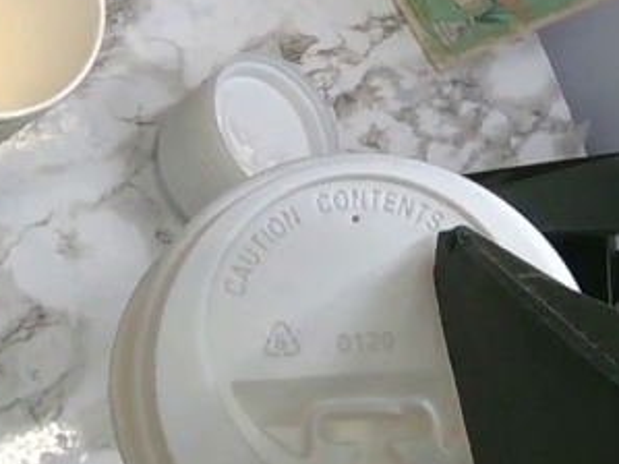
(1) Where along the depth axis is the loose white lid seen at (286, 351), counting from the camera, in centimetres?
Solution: Approx. 16.1 cm
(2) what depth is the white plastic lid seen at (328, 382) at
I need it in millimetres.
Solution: Approx. 160 mm
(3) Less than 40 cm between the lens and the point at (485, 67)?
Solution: No
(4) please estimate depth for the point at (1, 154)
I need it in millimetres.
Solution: Approx. 416 mm
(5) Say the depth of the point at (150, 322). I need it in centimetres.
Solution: Approx. 16.1 cm
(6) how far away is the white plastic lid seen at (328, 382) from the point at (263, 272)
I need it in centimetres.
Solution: Approx. 2.4 cm
